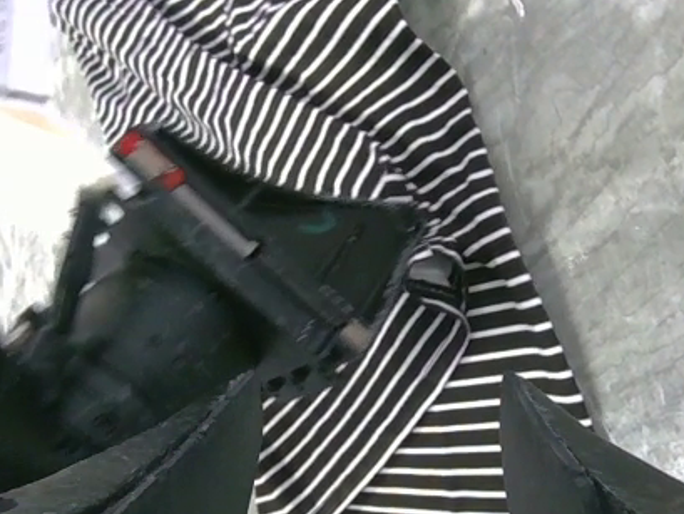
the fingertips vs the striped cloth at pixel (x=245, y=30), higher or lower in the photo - lower
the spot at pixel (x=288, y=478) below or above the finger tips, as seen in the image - below
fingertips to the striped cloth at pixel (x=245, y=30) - 274mm
